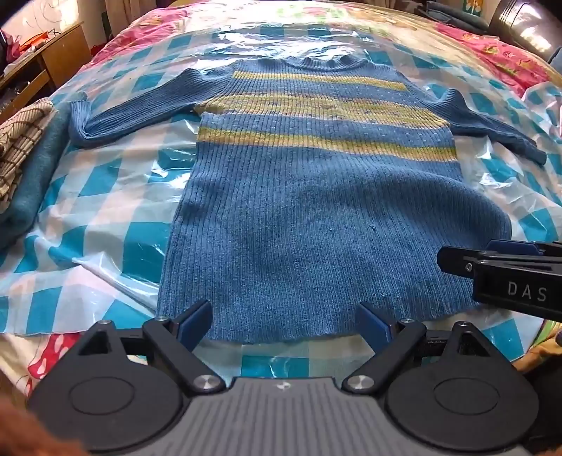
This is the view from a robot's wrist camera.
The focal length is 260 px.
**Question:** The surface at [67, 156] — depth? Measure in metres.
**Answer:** About 0.296 m.

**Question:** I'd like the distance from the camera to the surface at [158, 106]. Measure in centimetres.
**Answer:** About 31.6 cm.

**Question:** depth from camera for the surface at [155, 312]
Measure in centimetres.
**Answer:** About 17.8 cm.

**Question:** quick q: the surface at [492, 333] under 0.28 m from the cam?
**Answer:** Yes.

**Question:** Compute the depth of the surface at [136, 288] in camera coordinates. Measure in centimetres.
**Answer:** About 18.5 cm.

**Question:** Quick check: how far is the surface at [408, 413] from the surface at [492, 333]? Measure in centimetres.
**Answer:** About 21.5 cm.

